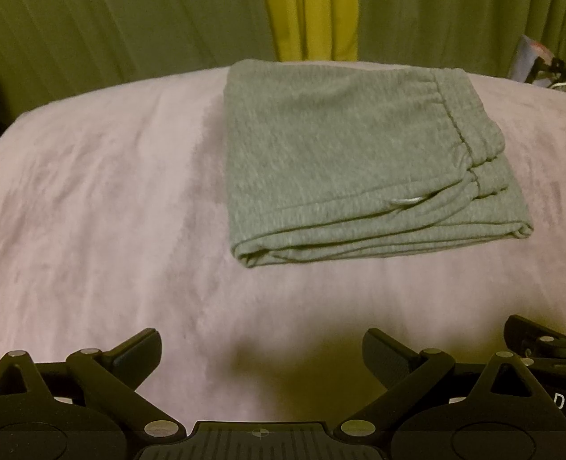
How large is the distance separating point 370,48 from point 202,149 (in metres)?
1.02

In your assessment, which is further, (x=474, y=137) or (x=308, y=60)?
(x=308, y=60)

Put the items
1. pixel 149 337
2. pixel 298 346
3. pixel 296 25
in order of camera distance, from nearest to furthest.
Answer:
pixel 149 337
pixel 298 346
pixel 296 25

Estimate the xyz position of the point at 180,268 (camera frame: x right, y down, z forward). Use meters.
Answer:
(-0.100, 0.037, 0.315)

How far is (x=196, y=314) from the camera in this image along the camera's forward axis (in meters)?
0.29

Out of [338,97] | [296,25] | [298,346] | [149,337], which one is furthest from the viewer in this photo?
[296,25]

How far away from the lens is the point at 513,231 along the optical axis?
11.79 inches

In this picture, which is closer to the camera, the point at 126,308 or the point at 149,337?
the point at 149,337

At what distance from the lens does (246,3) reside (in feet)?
3.05

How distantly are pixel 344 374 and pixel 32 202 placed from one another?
18.14 inches

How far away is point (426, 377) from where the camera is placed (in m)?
0.08

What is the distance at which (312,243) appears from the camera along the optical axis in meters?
0.28

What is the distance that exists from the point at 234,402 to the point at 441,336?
19.6cm

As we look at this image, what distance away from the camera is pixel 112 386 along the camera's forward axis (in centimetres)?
7.2

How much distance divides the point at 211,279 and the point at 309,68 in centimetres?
26.9

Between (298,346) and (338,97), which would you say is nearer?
(298,346)

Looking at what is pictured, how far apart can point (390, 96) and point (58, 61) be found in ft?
4.35

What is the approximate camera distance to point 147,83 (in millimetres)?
521

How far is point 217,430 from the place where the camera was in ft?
0.20

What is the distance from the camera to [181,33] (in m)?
1.01

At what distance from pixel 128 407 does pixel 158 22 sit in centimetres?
124.9

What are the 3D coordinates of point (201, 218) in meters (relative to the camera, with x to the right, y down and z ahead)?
(-0.084, -0.013, 0.339)

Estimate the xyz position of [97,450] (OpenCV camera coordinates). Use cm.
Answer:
(-3.6, 4.3, 4.7)
